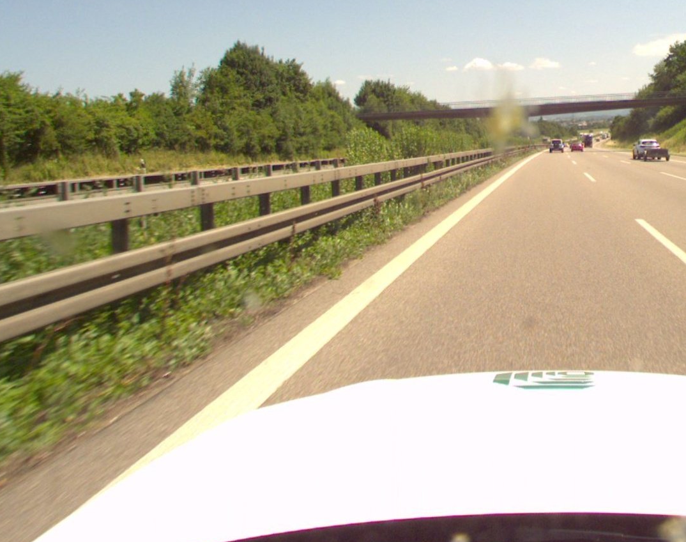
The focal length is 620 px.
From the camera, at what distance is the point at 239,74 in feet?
195

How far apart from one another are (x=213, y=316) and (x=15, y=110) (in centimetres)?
3205

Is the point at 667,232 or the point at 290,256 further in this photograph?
the point at 667,232

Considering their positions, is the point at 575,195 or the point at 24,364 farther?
the point at 575,195

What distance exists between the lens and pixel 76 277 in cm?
485

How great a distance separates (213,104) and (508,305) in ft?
166

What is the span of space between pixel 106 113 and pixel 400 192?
32.5 meters

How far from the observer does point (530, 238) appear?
30.3ft

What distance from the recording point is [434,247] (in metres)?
8.96

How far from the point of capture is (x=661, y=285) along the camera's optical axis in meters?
5.83

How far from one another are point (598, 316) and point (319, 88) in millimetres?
80067

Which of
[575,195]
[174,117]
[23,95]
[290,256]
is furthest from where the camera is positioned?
[174,117]

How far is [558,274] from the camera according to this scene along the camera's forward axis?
673 cm

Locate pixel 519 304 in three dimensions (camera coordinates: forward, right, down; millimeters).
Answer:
(5696, 1619, 344)

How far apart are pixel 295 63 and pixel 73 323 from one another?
225ft

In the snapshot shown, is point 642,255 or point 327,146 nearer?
point 642,255

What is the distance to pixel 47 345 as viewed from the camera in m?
5.00

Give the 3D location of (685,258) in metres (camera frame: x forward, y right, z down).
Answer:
(7.01, 4.18, -0.03)

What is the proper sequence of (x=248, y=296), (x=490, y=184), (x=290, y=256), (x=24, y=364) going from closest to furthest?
1. (x=24, y=364)
2. (x=248, y=296)
3. (x=290, y=256)
4. (x=490, y=184)

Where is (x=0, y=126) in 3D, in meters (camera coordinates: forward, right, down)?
(34.03, -15.08, -6.99)

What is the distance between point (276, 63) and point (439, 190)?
5608cm

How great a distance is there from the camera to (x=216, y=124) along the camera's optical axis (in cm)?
5239

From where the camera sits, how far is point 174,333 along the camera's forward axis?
5.49 meters
